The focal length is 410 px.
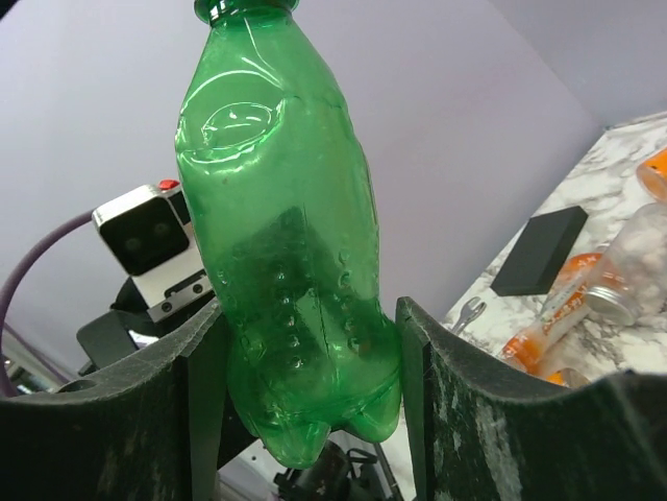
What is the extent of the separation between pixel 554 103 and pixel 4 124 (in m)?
0.99

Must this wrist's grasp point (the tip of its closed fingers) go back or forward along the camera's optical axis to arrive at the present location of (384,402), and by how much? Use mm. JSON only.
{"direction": "back", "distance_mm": 28}

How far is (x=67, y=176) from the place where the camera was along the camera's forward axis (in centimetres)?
67.7

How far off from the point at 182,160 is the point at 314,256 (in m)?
0.04

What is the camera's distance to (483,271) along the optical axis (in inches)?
30.38

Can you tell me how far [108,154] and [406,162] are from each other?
1.732 feet

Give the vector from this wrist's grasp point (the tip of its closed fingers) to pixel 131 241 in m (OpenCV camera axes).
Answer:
(-0.110, -0.026, 0.080)

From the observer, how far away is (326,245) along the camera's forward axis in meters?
0.11

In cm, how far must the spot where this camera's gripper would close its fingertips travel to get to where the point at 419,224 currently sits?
67.2

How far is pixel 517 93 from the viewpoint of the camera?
31.22 inches

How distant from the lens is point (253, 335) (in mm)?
114

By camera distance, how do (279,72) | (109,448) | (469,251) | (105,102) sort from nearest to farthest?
(109,448), (279,72), (105,102), (469,251)

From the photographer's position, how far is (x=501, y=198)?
81.3cm

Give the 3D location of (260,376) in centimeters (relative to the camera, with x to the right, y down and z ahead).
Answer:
(-2.2, 3.5, 11.6)

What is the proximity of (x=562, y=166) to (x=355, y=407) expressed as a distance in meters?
0.87

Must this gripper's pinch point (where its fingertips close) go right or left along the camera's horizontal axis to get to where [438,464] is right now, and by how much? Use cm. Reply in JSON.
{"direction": "right", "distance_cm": 2.7}

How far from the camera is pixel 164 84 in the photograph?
2.247ft

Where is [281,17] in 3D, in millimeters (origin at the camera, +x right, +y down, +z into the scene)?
(-15, -63, 108)

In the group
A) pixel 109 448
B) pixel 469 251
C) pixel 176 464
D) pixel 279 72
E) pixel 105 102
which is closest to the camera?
pixel 109 448

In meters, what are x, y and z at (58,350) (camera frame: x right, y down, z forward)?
(-0.482, 0.167, 0.699)

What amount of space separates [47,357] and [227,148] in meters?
0.79

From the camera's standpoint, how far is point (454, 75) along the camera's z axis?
2.535 feet

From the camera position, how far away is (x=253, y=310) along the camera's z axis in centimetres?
11.2

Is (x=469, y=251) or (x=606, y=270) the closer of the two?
(x=606, y=270)

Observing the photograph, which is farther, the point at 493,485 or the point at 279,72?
the point at 279,72

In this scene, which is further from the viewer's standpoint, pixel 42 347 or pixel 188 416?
pixel 42 347

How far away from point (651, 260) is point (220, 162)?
55.4cm
